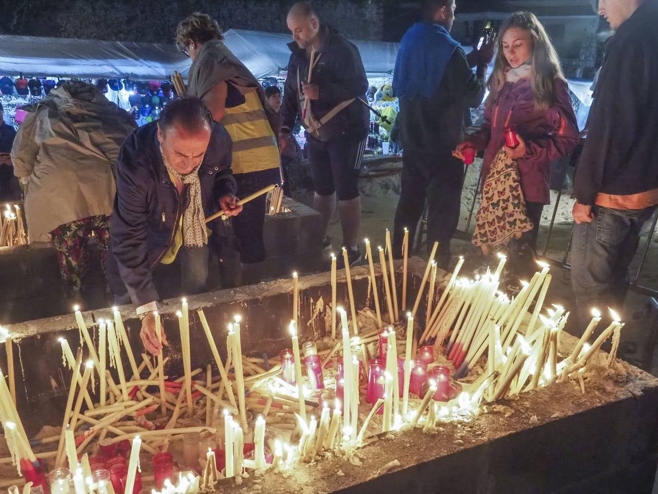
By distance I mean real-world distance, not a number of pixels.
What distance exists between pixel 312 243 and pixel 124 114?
200 centimetres

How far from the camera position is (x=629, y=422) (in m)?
2.03

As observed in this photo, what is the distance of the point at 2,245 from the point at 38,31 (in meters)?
7.69

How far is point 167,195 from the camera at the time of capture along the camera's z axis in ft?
9.18

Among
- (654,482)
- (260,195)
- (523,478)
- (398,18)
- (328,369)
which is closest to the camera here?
(523,478)

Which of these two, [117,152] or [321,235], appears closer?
[117,152]

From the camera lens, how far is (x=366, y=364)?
2.92m

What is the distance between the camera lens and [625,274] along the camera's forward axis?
3088 millimetres

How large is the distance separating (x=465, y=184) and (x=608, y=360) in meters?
6.10

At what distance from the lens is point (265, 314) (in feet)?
9.98

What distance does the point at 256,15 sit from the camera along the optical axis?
12868mm

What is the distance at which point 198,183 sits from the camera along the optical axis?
295 centimetres

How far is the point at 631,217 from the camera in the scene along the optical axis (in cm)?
284

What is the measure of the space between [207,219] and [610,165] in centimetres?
216

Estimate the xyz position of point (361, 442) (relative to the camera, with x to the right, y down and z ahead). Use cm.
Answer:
(11, 64, 179)

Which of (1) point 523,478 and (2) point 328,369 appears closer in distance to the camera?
(1) point 523,478

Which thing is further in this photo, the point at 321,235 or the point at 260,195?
the point at 321,235

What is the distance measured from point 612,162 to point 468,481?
180 centimetres

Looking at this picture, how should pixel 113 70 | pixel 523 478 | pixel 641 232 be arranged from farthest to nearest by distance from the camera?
pixel 113 70
pixel 641 232
pixel 523 478

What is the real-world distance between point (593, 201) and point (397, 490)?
1.91 metres

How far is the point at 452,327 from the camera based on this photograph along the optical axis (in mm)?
3222

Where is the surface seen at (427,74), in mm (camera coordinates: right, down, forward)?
(738, -1288, 4089)

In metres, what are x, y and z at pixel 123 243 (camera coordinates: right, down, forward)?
(-1.01, -0.02, 2.66)
